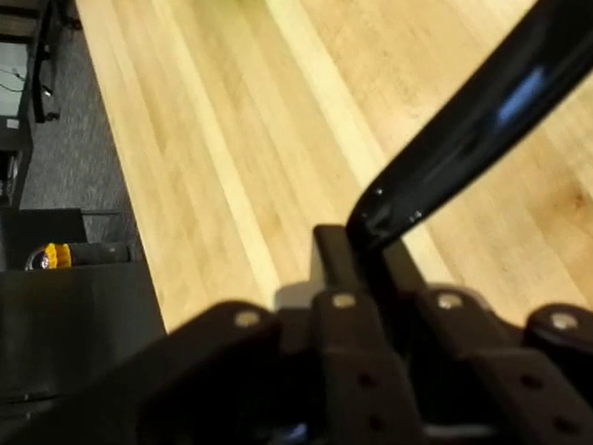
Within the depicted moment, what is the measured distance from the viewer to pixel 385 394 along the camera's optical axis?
0.095 metres

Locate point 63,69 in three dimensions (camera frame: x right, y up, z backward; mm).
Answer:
(-1626, 1071, -4551)

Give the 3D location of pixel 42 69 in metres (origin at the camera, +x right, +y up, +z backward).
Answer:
(-1.955, 1.181, -5.005)

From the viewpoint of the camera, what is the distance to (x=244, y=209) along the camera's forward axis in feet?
1.619

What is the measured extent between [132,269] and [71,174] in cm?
187.9

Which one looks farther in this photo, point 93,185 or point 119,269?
point 93,185

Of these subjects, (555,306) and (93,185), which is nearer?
(555,306)

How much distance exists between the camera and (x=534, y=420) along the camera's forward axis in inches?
3.61

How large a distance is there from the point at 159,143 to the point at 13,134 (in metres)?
4.963

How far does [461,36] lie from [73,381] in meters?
2.412

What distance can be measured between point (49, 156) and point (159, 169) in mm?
4742

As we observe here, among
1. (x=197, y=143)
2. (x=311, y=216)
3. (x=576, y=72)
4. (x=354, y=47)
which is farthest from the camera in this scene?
(x=197, y=143)

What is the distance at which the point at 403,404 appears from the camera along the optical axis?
9.3 cm

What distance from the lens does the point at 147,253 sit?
66.6cm

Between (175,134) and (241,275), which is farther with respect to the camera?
(175,134)

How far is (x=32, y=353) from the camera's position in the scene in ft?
7.979

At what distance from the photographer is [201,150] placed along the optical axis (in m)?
0.552

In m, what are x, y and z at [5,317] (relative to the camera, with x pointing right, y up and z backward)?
(-1.095, -0.360, -2.467)

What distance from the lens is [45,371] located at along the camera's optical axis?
2.414 meters

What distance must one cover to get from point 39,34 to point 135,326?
2808 mm

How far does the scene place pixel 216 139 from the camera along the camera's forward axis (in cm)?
52.5

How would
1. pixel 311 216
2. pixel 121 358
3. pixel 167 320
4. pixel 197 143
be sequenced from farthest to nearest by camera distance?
pixel 121 358 → pixel 167 320 → pixel 197 143 → pixel 311 216

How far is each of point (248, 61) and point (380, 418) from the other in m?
0.416
